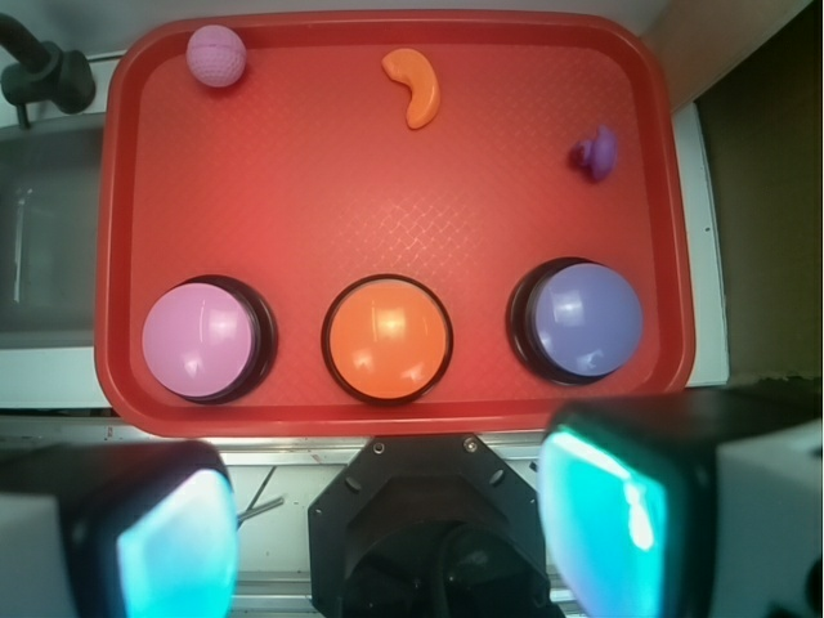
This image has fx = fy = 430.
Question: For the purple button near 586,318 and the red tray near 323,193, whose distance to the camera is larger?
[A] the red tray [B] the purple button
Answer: [A]

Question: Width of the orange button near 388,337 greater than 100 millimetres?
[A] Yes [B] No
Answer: [B]

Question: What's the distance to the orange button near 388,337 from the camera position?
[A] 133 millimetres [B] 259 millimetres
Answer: [B]

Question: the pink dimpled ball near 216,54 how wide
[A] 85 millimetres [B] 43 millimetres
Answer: [B]

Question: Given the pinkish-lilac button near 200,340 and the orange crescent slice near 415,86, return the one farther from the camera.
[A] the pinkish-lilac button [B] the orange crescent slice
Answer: [B]

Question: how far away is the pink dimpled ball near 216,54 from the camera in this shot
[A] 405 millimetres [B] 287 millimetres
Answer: [B]

